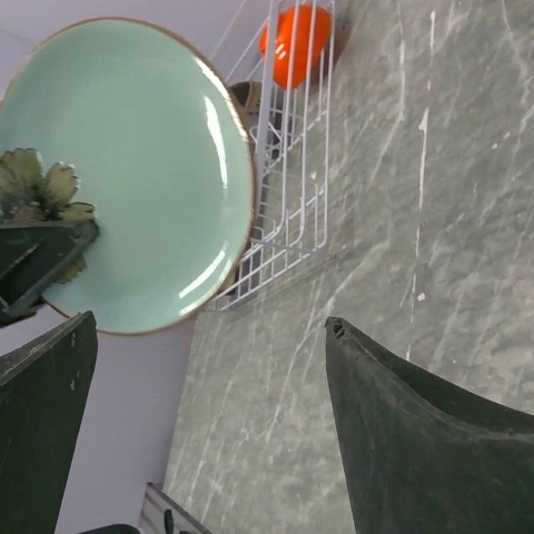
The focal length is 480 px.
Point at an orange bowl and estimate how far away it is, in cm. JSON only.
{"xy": [305, 22], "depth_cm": 59.7}
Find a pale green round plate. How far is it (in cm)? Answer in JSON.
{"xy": [118, 102], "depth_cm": 30.2}
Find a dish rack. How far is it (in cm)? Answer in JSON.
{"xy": [292, 117], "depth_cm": 69.7}
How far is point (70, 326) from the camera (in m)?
0.129
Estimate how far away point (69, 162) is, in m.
0.326
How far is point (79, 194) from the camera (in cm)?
33.0
